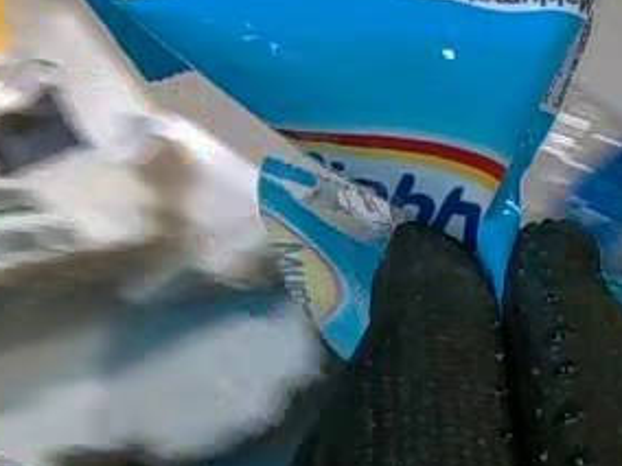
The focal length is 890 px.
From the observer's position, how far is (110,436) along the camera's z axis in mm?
208

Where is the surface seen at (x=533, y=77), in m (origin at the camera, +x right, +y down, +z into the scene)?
(0.024, -0.017, 0.093)

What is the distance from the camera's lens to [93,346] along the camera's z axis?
0.218 metres

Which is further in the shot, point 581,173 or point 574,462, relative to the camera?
point 581,173

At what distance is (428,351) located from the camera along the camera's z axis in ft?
0.233

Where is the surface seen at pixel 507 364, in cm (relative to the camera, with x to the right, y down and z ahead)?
(1.7, 1.2, 7.7)

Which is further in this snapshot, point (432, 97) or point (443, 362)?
point (432, 97)

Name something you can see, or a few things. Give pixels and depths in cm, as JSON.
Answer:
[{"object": "blue wrapper", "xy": [425, 57], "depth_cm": 9.4}]

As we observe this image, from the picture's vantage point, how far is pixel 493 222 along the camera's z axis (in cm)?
9.7

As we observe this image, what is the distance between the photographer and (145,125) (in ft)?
0.961

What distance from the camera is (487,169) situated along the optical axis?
0.312 feet

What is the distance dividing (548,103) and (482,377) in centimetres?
3.9

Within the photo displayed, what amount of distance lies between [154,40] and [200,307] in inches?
5.26

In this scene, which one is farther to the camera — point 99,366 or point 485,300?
point 99,366

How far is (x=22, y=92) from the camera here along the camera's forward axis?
345 millimetres

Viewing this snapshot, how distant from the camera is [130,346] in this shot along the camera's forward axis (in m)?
0.220

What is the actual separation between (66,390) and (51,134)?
0.136m
